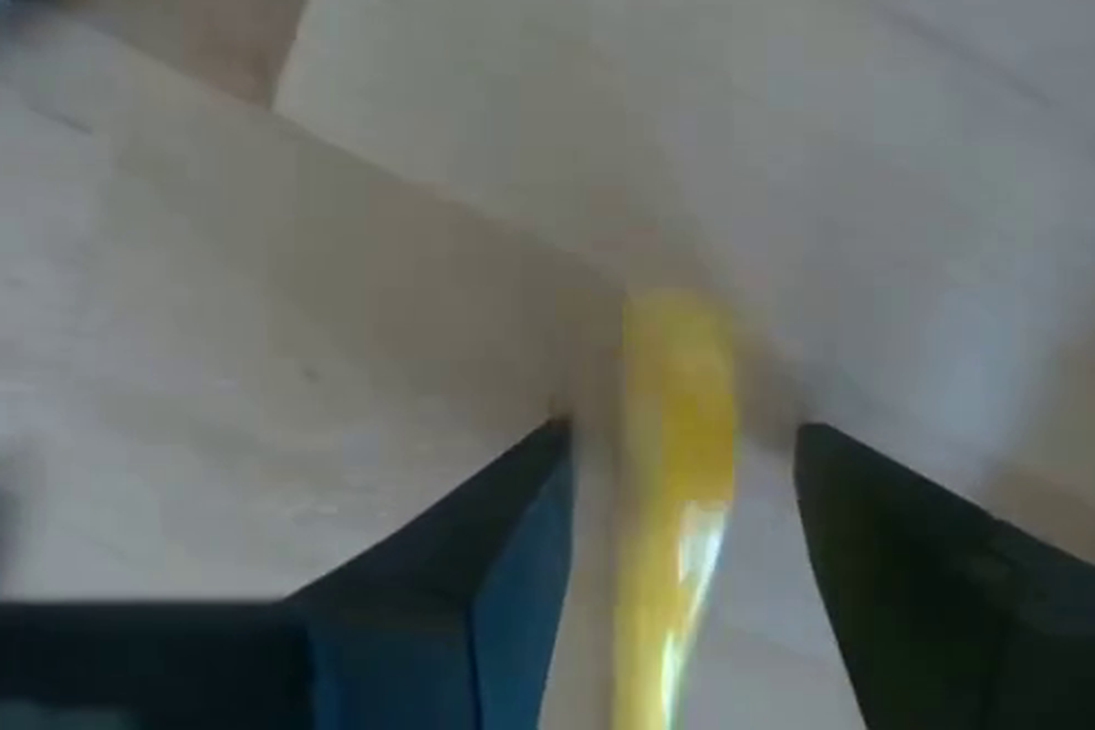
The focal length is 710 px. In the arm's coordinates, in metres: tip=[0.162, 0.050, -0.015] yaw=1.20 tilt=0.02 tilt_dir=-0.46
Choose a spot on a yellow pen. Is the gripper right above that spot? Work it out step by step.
Yellow pen: at (678, 476)
Where the gripper would land: (694, 446)
Offset right in the picture ≈ -0.003 m
Offset up in the picture ≈ -0.001 m
Picture right, in the arm's axes = (cos(yaw), sin(yaw)) = (cos(1.20), sin(1.20)) = (0.362, 0.932)
Picture up, in the arm's axes = (-sin(yaw), cos(yaw)) = (-0.932, 0.362)
Move = offset right × picture right + offset up × picture up = -0.003 × (0.362, 0.932) + (-0.001) × (-0.932, 0.362) = (0.000, -0.003) m
Goal = tip + move = (0.162, 0.050) + (0.000, -0.003) = (0.162, 0.047) m
Length of the move = √(0.000² + (-0.003)²) = 0.003 m
Lined up (within 0.02 m)? 0.003 < 0.02, so yes
